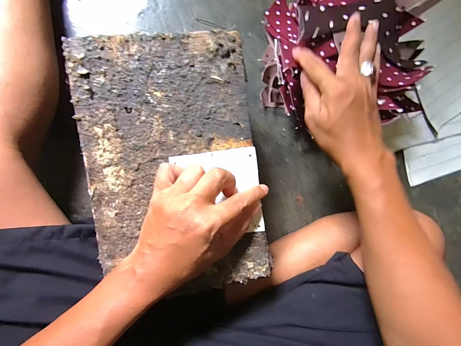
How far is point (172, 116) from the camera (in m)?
0.283
